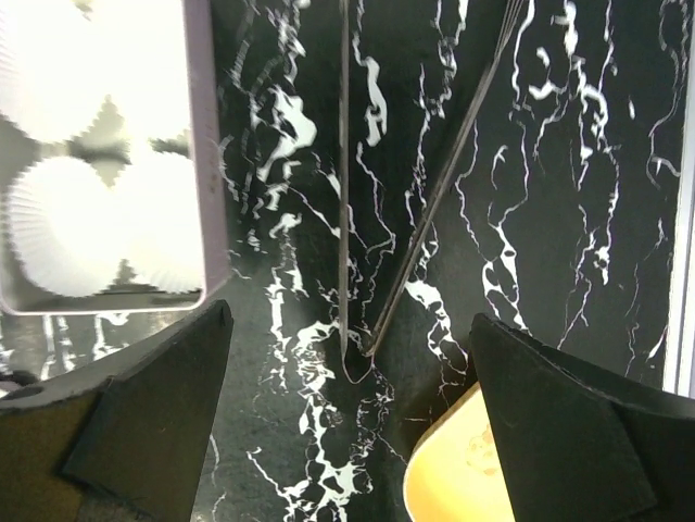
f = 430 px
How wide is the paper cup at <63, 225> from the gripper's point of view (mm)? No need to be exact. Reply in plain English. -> The true width of the paper cup at <63, 225> is 63 millimetres.
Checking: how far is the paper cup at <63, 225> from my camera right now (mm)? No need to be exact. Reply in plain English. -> The z-distance from the camera to the paper cup at <63, 225> is 245 millimetres.
